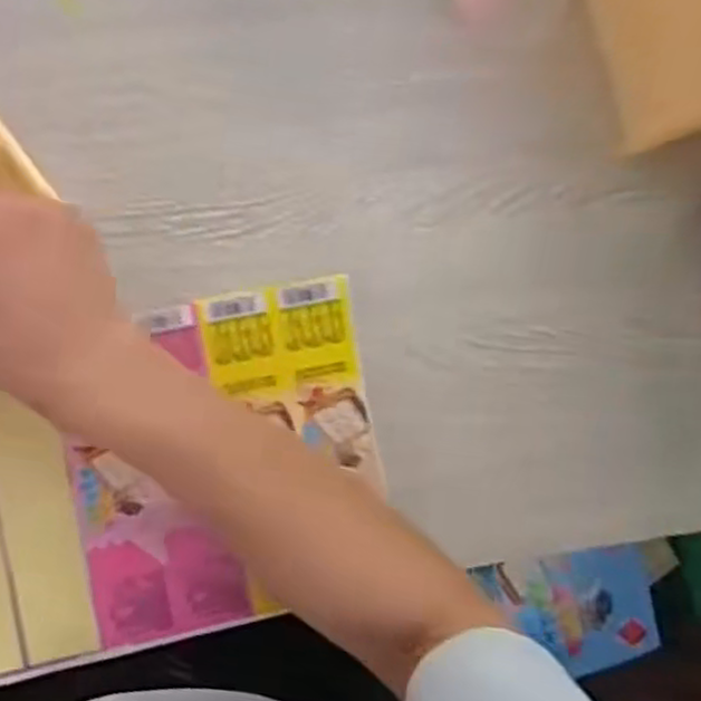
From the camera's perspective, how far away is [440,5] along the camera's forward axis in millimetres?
464

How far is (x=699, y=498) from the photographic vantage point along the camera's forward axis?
529 millimetres

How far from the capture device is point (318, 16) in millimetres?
455

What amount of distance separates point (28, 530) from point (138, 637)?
0.265 feet

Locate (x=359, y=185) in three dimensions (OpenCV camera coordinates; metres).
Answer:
(0.001, -0.090, 0.457)

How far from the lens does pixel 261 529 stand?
1.185 feet

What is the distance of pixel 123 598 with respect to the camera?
1.325 ft

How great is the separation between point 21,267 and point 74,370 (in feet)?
0.154

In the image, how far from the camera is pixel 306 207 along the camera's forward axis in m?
0.449

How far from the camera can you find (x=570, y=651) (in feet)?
2.968

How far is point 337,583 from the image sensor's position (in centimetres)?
35.8

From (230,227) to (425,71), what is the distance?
0.460 feet

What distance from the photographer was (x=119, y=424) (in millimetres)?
338

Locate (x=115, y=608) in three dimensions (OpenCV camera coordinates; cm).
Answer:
(-12.4, 13.5, 40.2)

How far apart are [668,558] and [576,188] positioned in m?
0.942

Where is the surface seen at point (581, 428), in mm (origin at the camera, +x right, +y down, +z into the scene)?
(133, 49, 512)
